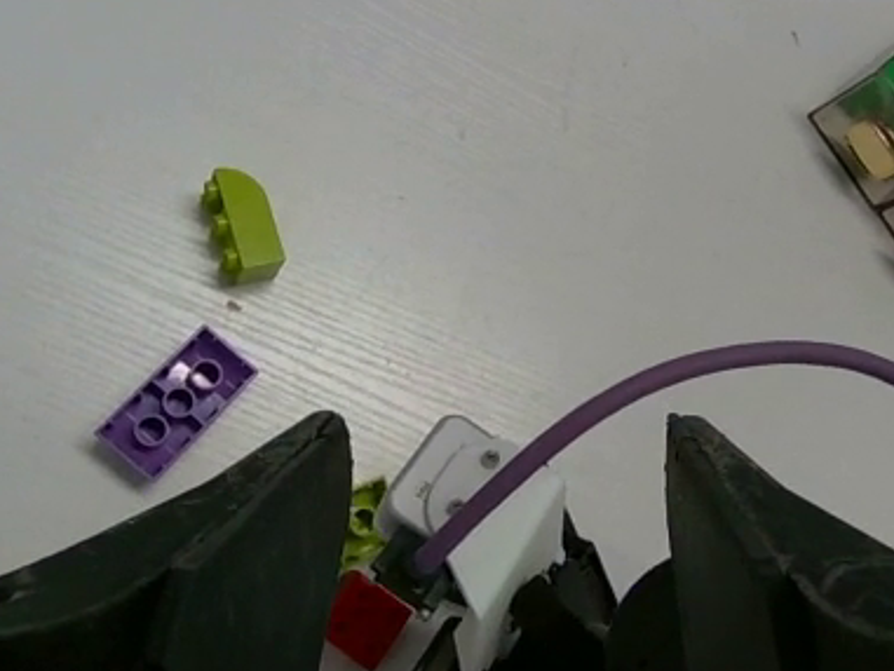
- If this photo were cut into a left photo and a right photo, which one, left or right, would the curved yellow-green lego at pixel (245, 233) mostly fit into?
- Left
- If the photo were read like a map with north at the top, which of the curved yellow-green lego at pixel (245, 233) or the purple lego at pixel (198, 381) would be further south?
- The purple lego
